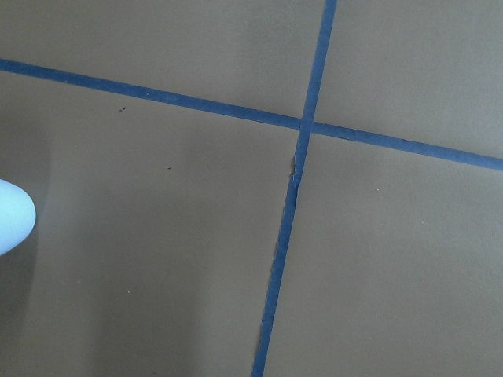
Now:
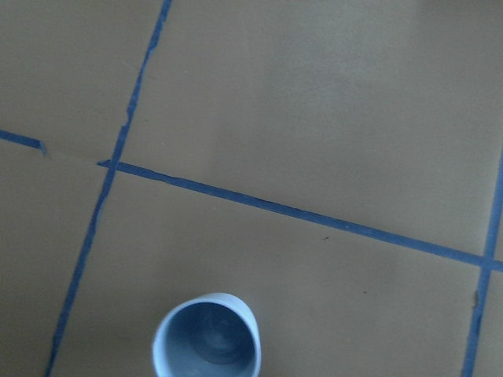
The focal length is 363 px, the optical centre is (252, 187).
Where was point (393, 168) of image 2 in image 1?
[199, 21]
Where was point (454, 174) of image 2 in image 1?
[270, 25]
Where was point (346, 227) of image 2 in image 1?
[146, 94]
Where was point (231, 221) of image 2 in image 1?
[8, 97]
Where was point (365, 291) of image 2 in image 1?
[169, 167]
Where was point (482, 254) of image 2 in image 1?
[301, 115]
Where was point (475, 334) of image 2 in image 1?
[292, 204]
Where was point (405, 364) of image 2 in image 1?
[216, 241]
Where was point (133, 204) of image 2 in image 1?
out of view
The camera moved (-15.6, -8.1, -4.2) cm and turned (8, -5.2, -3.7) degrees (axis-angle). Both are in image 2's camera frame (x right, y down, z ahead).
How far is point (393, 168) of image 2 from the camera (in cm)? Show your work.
In image 1: (199, 21)
Lens distortion: small
Without the rotation = (199, 21) rotated by (-8, 5.2, 3.7) degrees = (243, 78)
Parallax in x = 243 - 393 = -150 px
Pixels from centre = 243 - 252 = -9 px
Depth = (focal length × move right - pixels from centre × move ahead) / parallax = (363 × (-15.6) - (-9) × (-4.2)) / (-150) = (-5662.8 - 37.8) / (-150) = -5700.6 / (-150) = 38.0 cm
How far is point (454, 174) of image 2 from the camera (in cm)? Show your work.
In image 1: (270, 25)
Lens distortion: small
Without the rotation = (270, 25) rotated by (-8, 5.2, 3.7) degrees = (310, 84)
Parallax in x = 310 - 454 = -144 px
Pixels from centre = 310 - 252 = 58 px
Depth = (focal length × move right - pixels from centre × move ahead) / parallax = (363 × (-15.6) - 58 × (-4.2)) / (-144) = (-5662.8 - (-243.6)) / (-144) = -5419.2 / (-144) = 37.6 cm
